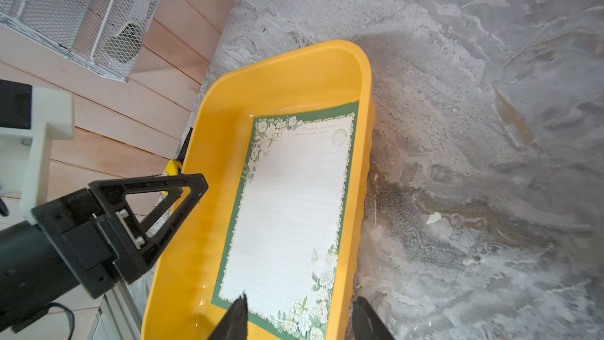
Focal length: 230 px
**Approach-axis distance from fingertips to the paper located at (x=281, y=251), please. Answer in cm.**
14.4

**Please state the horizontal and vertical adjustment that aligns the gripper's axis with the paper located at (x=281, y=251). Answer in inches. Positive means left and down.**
[1.0, 4.0]

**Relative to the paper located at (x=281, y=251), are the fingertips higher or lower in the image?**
lower

